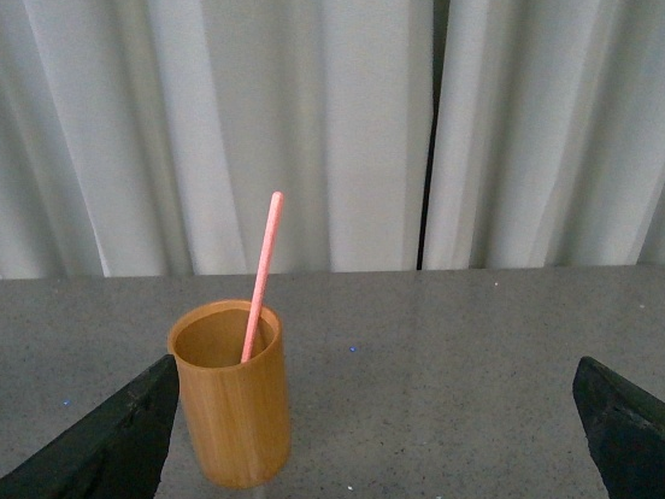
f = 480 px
Q1. Distance of the holder at (231,400) from camera < 14 centimeters? Answer yes or no.
A1. No

Q2. depth check: the chopstick at (260,273) beyond the spot at pixel (193,148)? Answer yes or no.
A2. No

Q3. Distance of the spot at pixel (437,373) from the lens? Round it.
A3. 48 centimeters

Q4. What distance separates the chopstick at (260,273) from the curtain at (341,110)? Round it.
A4. 27 centimeters

Q5. distance camera the curtain at (341,110)
Round it.
A5. 55 centimeters

Q6. Quick one: depth of the spot at pixel (501,285)? Round it.
A6. 63 centimeters

Q7. Along the viewing direction, how far away is the spot at pixel (406,412)? Round it.
A7. 44 centimeters

